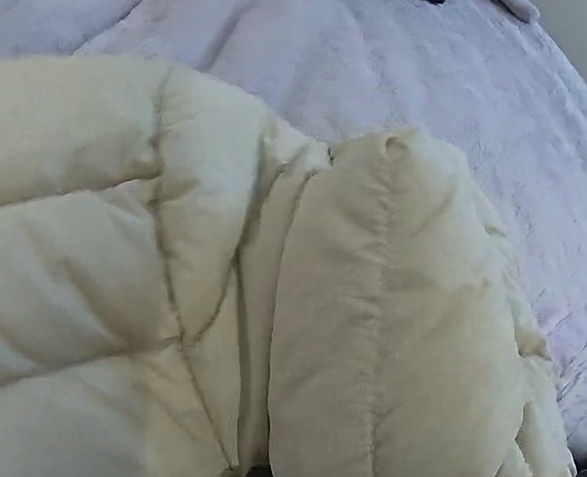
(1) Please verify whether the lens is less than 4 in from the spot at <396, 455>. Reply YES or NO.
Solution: YES
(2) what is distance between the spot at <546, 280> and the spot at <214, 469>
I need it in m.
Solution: About 0.313 m
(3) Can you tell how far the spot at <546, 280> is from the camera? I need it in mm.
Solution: About 332 mm
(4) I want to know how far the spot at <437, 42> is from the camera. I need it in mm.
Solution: About 427 mm
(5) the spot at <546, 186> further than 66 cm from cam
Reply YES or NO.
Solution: NO
